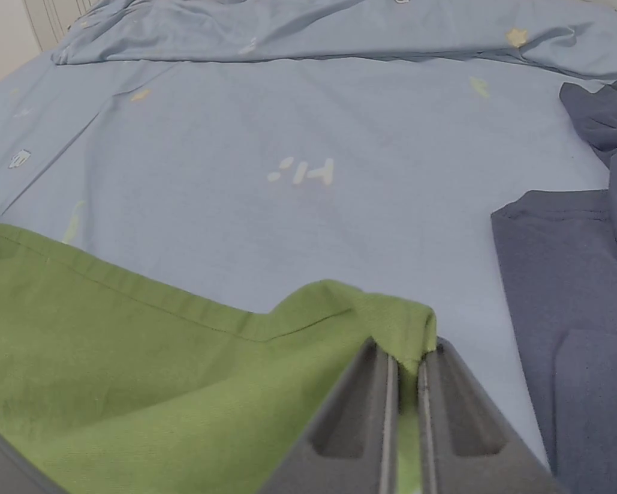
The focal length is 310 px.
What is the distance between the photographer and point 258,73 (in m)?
0.366

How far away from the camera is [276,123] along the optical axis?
0.284m

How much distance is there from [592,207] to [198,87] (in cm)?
44.0

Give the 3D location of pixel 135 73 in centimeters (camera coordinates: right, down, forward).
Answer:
(-29.8, -25.8, 44.7)

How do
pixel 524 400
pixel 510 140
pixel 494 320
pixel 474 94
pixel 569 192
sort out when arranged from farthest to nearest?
pixel 474 94
pixel 510 140
pixel 569 192
pixel 494 320
pixel 524 400

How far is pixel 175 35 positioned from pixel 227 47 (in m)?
0.156

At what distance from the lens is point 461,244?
0.570 feet

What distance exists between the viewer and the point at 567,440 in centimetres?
9.8

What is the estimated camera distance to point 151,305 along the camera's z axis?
168 mm

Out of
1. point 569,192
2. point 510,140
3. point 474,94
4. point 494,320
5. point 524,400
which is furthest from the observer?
point 474,94

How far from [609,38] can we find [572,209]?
14.20 inches

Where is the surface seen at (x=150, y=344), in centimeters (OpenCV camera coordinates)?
(-7.9, 4.9, 15.5)

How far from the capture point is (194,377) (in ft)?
0.466

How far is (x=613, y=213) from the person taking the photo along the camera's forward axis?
0.462 ft

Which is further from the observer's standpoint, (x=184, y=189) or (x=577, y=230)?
(x=184, y=189)

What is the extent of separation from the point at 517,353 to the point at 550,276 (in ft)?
0.161

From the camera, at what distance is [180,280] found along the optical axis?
19.6cm

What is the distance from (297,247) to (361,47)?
30.7 cm

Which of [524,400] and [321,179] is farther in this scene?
[321,179]

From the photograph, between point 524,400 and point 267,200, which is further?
point 267,200

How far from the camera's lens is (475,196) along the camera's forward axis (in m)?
0.192

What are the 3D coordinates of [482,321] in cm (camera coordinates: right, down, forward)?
(8.7, 4.2, 14.5)

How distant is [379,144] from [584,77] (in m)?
0.328
